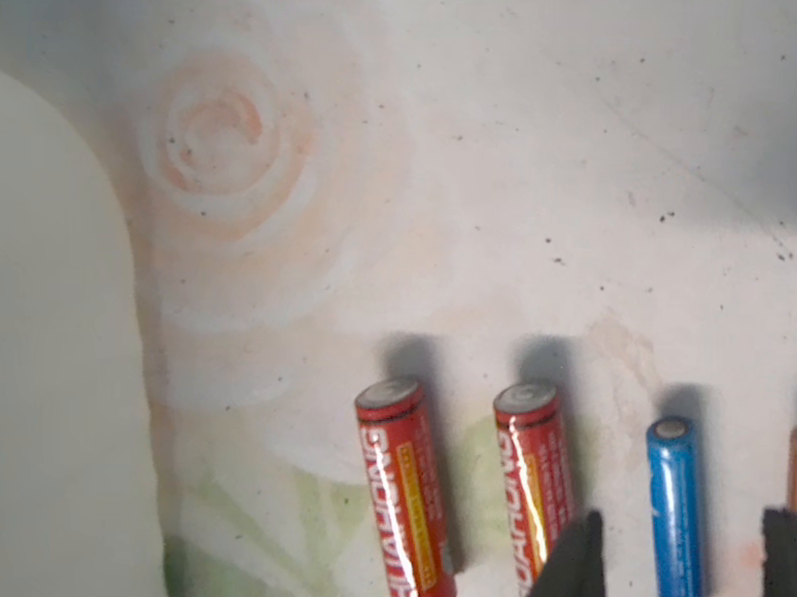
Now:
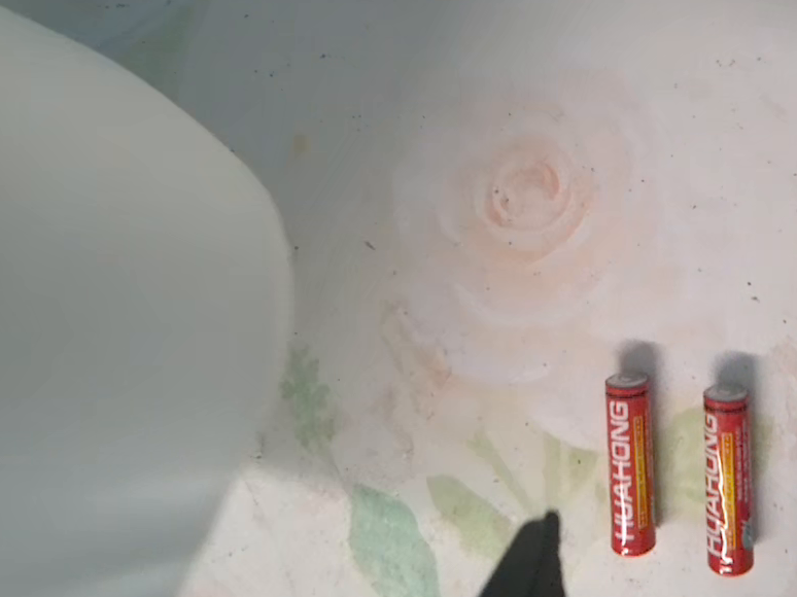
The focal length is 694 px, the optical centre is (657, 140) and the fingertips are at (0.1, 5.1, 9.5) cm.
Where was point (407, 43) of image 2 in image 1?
out of view
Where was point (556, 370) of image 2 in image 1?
[297, 384]
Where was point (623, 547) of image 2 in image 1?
out of view
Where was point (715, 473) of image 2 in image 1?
[518, 508]
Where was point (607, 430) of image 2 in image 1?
[364, 465]
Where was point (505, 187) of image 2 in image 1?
[183, 133]
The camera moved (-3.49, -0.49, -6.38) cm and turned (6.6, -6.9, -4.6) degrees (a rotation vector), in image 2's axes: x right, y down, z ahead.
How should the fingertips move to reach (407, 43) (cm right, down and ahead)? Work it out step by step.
Same point in image 1: out of view, so can't triangulate
Depth by eye ≈ 23.2 cm
Right of the camera ≈ -8.4 cm
Down from the camera ≈ -3.0 cm
Offset = (right, down, depth) - fingertips = (-8.4, -3.0, 23.2) - (0.1, 5.1, 9.5) = (-8.5, -8.1, 13.7) cm
Would closing now pinch that exact spot? no
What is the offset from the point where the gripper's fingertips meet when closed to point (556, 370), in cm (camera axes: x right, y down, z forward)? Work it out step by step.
Same point in image 1: (297, 384)
Lens distortion: small
Without the rotation = (297, 384) rotated by (-6.6, 6.9, 4.6) degrees = (363, 435)
Shift in x = 363 - 556 = -193 px
Pixels from centre = 363 - 657 = -294 px
Depth = (focal length × move right - pixels from centre × move ahead) / shift = (694 × (-3.49) - (-294) × (-6.38)) / (-193) = (-2422.06 - 1875.72) / (-193) = -4297.78 / (-193) = 22.3 cm
Right of the camera ≈ -3.3 cm
Down from the camera ≈ 6.9 cm
Offset = (right, down, depth) - fingertips = (-3.3, 6.9, 22.3) - (0.1, 5.1, 9.5) = (-3.4, 1.8, 12.8) cm
Would closing now pinch that exact spot? no
